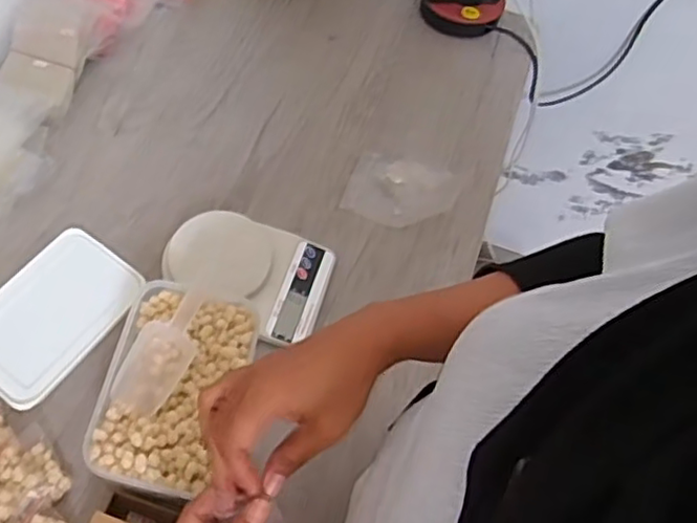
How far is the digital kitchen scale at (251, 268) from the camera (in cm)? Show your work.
Edge pixels: (167, 243), (321, 308)
True size ≈ 18.9 cm
Apparent size = sqrt((321 - 167)^2 + (308 - 243)^2) = 167 px
Focal length ≈ 660 px
Distance = focal length * true size / apparent size = 660 * 18.9 / 167 = 74.7 cm
